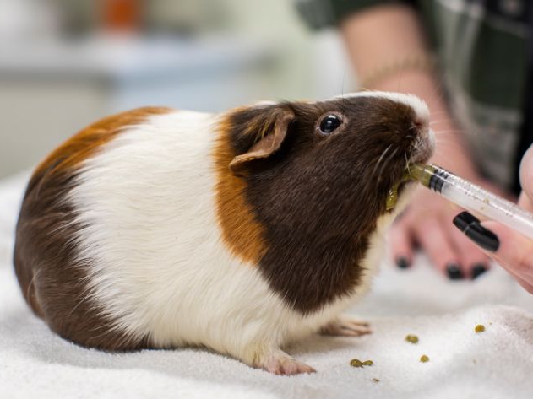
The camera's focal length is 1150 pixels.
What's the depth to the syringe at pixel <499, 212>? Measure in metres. 0.521m.
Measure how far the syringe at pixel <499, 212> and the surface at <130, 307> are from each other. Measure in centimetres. 17.6cm.
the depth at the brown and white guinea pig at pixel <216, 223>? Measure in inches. 20.7in.
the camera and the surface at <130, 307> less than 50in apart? Yes.
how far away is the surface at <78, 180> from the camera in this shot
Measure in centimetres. 54.3cm.
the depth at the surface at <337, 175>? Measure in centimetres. 52.1cm.
